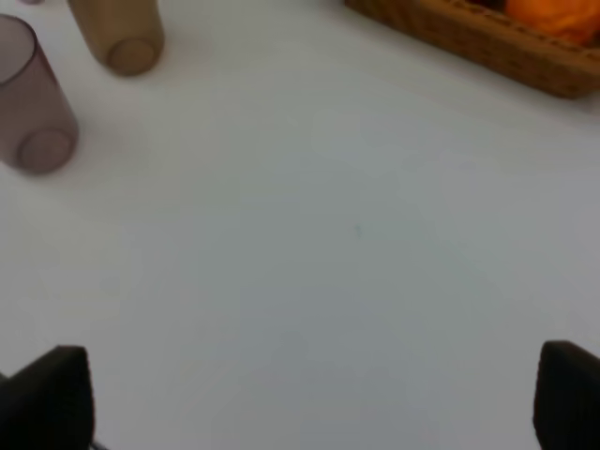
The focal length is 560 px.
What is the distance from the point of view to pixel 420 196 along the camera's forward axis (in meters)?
0.424

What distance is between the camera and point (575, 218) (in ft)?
1.357

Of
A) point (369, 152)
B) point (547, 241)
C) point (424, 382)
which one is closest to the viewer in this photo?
point (424, 382)

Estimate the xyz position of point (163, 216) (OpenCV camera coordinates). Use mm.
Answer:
(-100, -10, 418)

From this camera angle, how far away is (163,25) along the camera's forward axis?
20.36 inches

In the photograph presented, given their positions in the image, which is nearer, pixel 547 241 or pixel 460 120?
pixel 547 241

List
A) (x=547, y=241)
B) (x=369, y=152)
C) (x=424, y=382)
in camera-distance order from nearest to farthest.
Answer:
(x=424, y=382) → (x=547, y=241) → (x=369, y=152)

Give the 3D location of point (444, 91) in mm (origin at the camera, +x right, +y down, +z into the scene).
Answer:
(123, -116, 476)

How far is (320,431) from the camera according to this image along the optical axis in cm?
34.1

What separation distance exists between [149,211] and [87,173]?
63 millimetres

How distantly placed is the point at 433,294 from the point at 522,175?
4.95 inches

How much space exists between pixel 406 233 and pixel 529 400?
0.133 meters

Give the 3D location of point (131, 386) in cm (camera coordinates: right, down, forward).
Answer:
(-10.4, 9.8, 35.6)

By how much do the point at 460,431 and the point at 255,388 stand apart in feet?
0.414

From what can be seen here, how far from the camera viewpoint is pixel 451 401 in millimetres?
349

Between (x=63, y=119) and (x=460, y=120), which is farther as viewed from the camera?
(x=460, y=120)

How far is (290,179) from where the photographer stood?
1.419 feet

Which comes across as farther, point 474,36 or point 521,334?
point 474,36

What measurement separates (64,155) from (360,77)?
24.8 centimetres

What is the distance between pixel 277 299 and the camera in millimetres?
384

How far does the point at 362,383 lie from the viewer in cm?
35.5

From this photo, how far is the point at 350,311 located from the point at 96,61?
31.1 cm

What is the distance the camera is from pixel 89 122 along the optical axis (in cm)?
46.4
